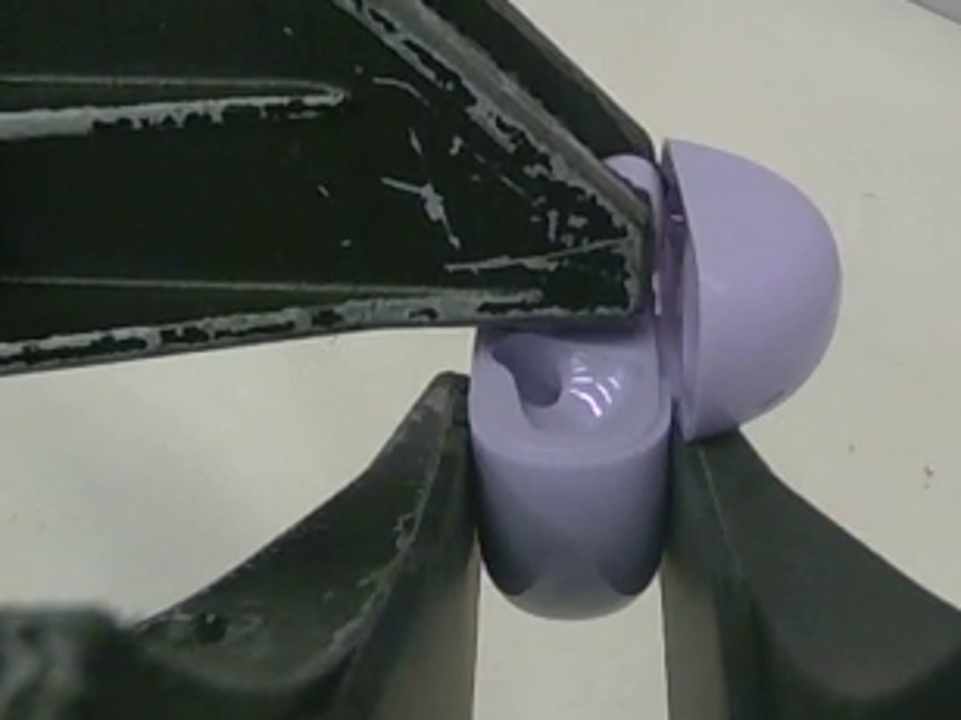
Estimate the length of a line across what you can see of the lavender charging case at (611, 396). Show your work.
Actual span ≈ 4.8 cm
Edge pixels: (488, 558), (779, 179)
Apparent span = √((779 − 488)² + (558 − 179)²) = 478 px
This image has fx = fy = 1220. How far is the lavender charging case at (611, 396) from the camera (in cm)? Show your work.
Distance from the camera = focal length × actual span ÷ apparent span = 1220 × 4.8 ÷ 478 = 12.3 cm
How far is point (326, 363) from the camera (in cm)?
48.0
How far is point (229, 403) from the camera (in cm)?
46.2
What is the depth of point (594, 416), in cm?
12.0
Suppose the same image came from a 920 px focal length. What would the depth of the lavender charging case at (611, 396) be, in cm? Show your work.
Distance from the camera = focal length × actual span ÷ apparent span = 920 × 4.8 ÷ 478 = 9.2 cm
